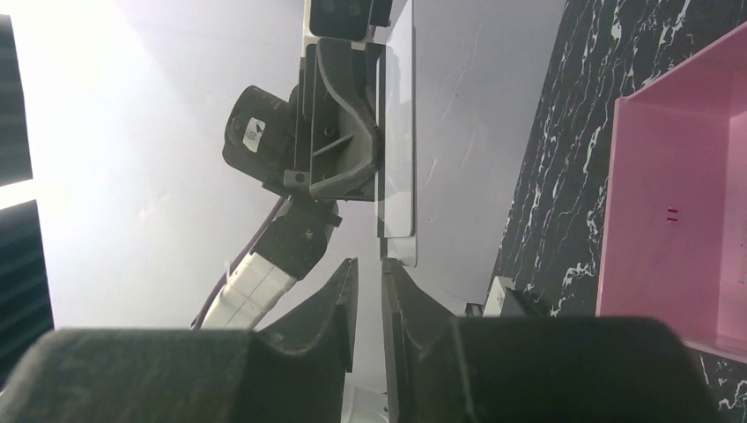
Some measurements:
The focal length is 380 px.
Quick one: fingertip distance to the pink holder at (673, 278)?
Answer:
About 0.212 meters.
